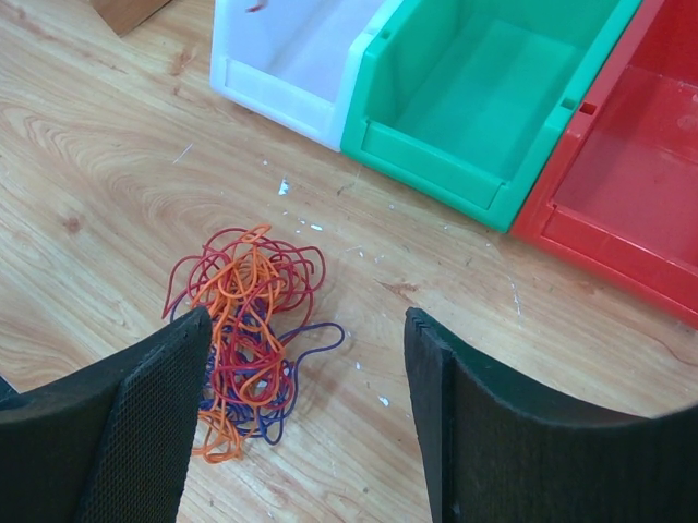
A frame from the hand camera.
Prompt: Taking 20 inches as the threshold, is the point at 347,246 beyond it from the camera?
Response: no

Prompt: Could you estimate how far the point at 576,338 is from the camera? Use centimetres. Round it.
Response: 28 centimetres

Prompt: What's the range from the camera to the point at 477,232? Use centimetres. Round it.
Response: 31 centimetres

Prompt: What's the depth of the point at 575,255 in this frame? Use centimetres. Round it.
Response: 27 centimetres

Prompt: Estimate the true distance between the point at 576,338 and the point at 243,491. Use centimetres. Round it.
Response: 22 centimetres

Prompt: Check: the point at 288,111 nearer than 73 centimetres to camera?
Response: yes

